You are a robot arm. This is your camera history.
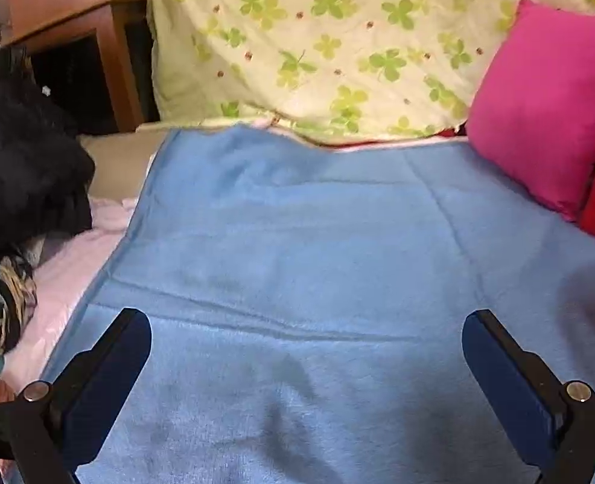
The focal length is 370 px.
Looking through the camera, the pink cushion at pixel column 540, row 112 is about 0.479m away.
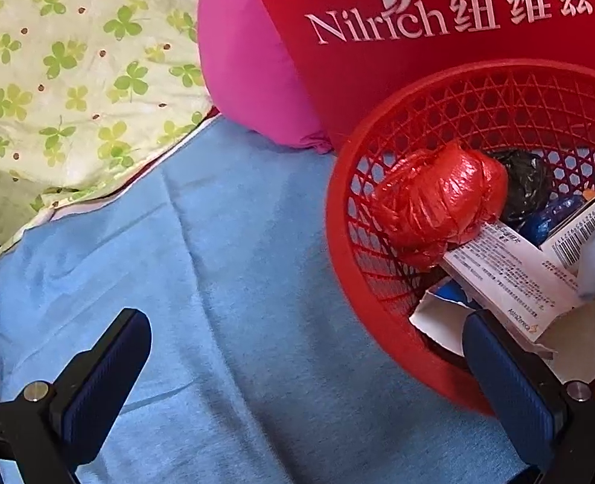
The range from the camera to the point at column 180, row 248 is 0.473m.
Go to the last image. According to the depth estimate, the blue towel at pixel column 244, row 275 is 0.388m from the camera.
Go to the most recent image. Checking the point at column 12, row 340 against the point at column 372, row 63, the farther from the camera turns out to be the point at column 12, row 340.
